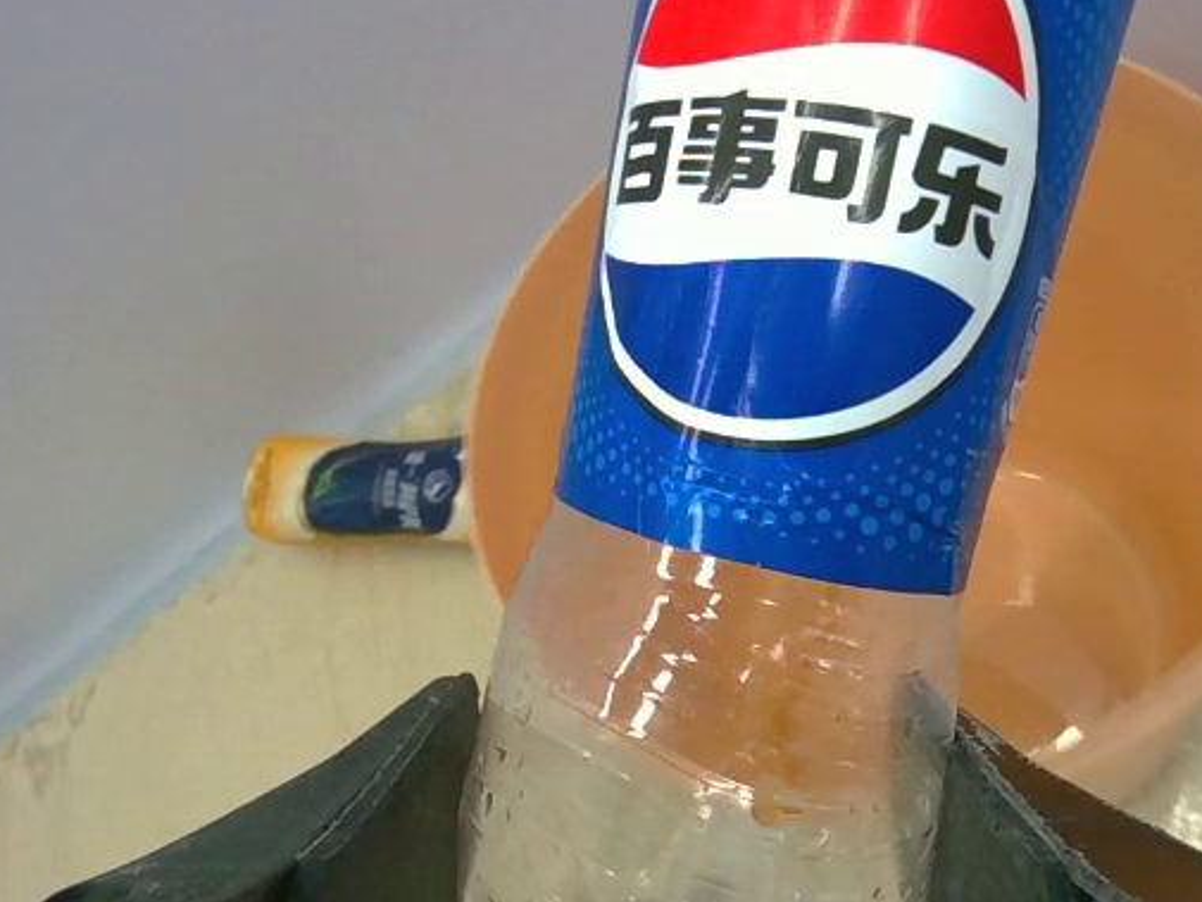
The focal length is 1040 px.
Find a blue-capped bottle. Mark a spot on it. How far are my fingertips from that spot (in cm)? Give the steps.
Where the fingertips would meet: at (684, 759), depth ≈ 14.8 cm
Blue-capped bottle: at (858, 127), depth ≈ 9.5 cm
Forward = object depth - fingertip depth = 9.5 - 14.8 = -5.3 cm
Right of the fingertips ≈ 1.7 cm
Down from the fingertips ≈ -6.8 cm
Total distance = √(forward² + right² + down²) = √((-5.3)² + 1.7² + (-6.8)²) = 8.8 cm
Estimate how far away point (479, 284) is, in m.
0.66
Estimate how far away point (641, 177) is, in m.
0.11
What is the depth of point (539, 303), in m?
0.34
